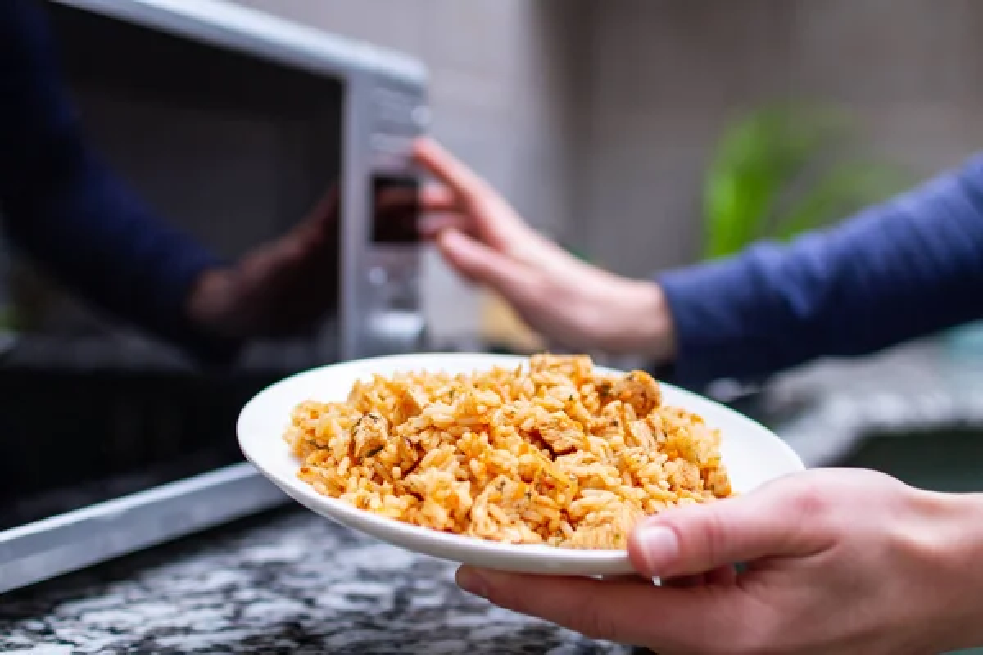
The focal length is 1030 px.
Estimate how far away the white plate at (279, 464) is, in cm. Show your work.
Edges: (252, 397), (750, 490)
Actual span ≈ 27.6 cm
Apparent span = √((750 − 252)² + (490 − 397)²) = 507 px
Distance = focal length × actual span / apparent span = 1030 × 27.6 / 507 = 56.1 cm
